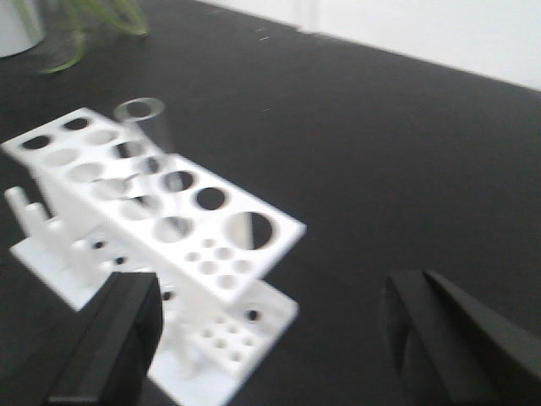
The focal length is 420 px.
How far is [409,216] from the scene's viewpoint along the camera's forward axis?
41.2cm

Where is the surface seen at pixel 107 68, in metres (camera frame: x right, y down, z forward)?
(-0.249, -0.184, 0.636)

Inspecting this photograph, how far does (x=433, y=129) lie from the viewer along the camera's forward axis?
0.529m

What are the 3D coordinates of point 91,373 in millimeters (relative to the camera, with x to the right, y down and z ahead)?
(-31, 32, 73)

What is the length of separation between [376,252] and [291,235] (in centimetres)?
14.7

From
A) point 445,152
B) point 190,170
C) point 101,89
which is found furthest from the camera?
point 101,89

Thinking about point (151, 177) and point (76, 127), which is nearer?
point (151, 177)

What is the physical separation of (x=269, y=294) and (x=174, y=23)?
0.631m

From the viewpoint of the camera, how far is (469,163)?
0.478m

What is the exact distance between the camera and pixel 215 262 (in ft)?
0.782

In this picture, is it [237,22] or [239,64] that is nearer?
[239,64]

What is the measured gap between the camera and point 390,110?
561 mm

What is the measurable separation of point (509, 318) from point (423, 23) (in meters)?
0.485

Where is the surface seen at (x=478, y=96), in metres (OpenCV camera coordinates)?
(0.289, -0.131, 0.596)

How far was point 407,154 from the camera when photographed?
48.9cm

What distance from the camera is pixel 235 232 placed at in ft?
0.911

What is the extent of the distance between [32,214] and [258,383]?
0.199m

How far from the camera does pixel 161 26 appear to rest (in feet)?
2.528

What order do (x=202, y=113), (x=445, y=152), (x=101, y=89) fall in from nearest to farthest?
(x=445, y=152), (x=202, y=113), (x=101, y=89)

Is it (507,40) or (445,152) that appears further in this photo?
(507,40)

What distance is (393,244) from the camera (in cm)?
38.4

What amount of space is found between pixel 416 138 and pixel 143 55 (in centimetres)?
44.1

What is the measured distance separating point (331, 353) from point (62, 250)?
0.213 meters
